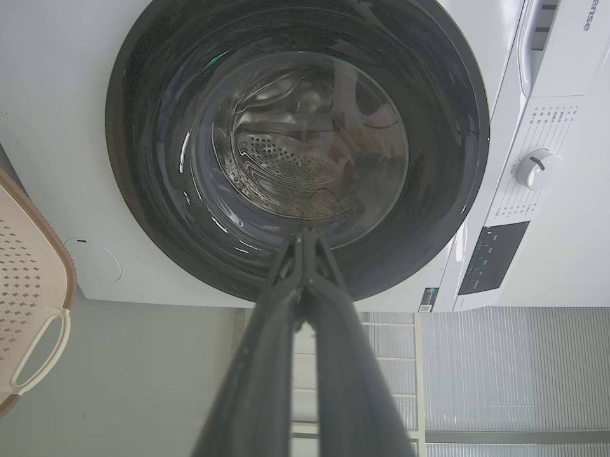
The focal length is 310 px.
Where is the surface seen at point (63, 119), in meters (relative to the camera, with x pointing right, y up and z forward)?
(-0.335, 0.151, 0.424)

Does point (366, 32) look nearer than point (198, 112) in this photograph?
Yes

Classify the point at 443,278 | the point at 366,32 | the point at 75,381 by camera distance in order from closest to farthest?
1. the point at 366,32
2. the point at 443,278
3. the point at 75,381

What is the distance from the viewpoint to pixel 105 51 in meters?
0.369

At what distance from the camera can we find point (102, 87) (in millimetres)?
395

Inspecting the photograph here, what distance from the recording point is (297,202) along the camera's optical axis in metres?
0.539

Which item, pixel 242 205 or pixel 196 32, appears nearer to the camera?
pixel 196 32

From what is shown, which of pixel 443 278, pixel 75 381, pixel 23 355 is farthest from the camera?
pixel 75 381

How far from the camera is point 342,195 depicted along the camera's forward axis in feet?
1.671

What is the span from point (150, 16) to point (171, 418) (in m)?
1.184

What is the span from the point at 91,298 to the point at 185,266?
29.5 cm

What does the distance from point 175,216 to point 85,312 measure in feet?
1.342

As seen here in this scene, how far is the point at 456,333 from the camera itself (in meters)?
2.003

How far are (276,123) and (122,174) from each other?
0.747 ft

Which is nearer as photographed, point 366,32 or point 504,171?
point 366,32

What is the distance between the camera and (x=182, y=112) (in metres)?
0.405

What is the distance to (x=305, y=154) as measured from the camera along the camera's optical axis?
491mm

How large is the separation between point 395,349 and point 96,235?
1998 mm

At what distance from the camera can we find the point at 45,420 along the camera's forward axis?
1.896 feet

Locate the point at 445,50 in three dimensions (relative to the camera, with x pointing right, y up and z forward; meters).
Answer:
(0.150, 0.192, 0.324)

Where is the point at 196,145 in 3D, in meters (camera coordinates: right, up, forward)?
(-0.160, 0.123, 0.458)

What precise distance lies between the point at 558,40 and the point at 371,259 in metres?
0.367

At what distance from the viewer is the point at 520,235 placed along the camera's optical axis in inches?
20.01
